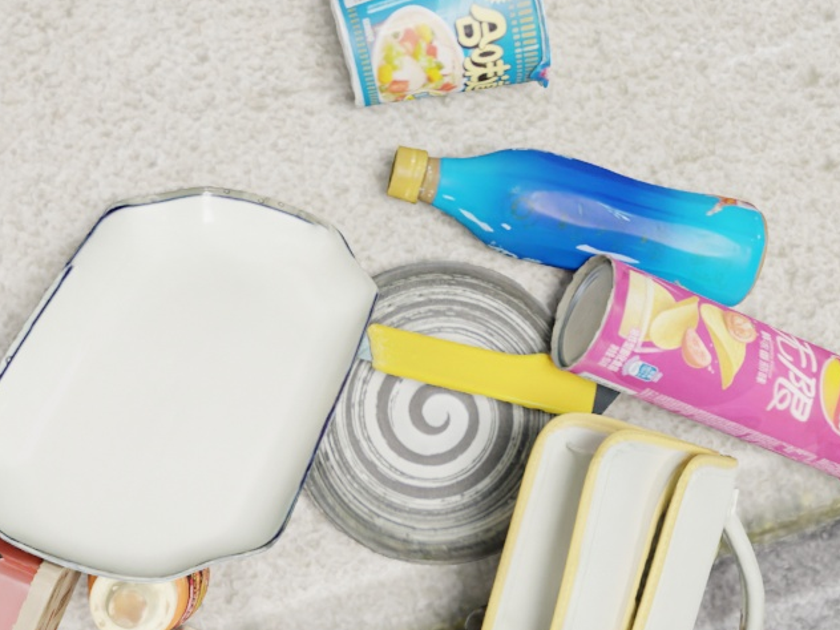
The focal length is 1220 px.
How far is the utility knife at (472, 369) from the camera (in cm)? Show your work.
Edges: (367, 341), (615, 399)
Actual size across the line of sight ≈ 14.7 cm
Size in the image = √((615 − 367)² + (399 − 341)²) = 255 px
Depth = focal length × actual size ÷ size in the image = 1220 × 14.7 ÷ 255 = 70.3 cm
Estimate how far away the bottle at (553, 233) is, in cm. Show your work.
Edges: (391, 169), (761, 262)
Actual size across the line of sight ≈ 22.2 cm
Size in the image = √((761 − 391)² + (262 − 169)²) = 382 px
Depth = focal length × actual size ÷ size in the image = 1220 × 22.2 ÷ 382 = 70.9 cm
